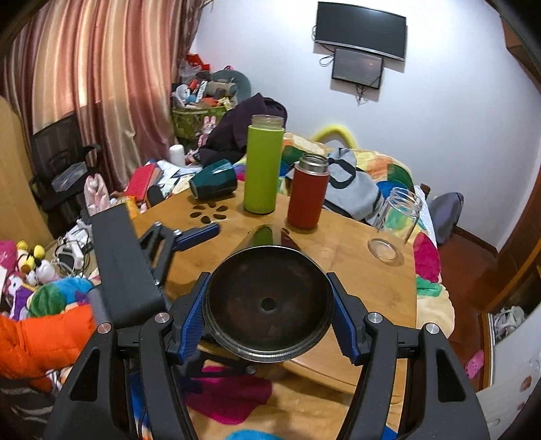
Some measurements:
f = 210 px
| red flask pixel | column 307, row 191 |
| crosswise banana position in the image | crosswise banana not found |
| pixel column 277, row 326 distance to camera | 4.2 inches |
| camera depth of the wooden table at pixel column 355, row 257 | 12.9 inches |
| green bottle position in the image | column 263, row 167 |
